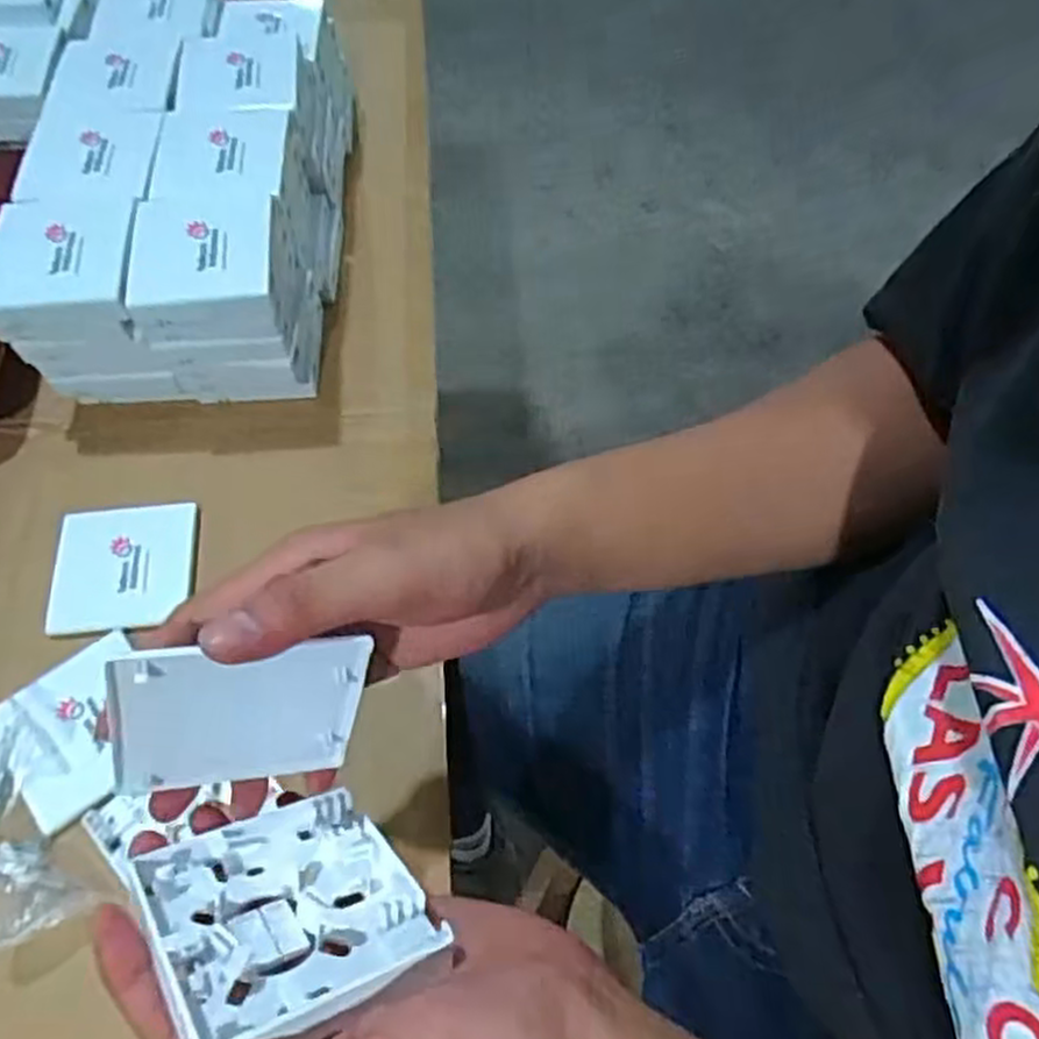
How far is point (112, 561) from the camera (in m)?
0.537
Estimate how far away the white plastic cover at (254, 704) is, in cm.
31.0
